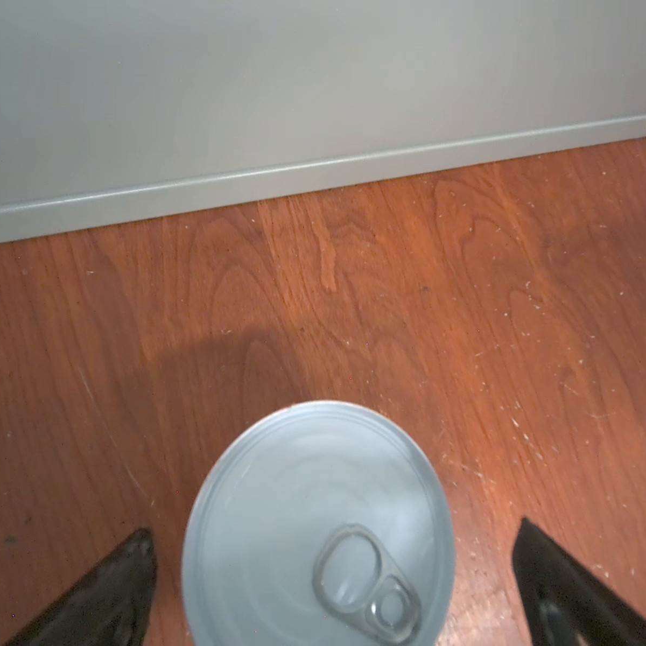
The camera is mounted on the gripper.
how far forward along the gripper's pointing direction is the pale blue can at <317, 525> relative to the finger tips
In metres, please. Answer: 0.007 metres.
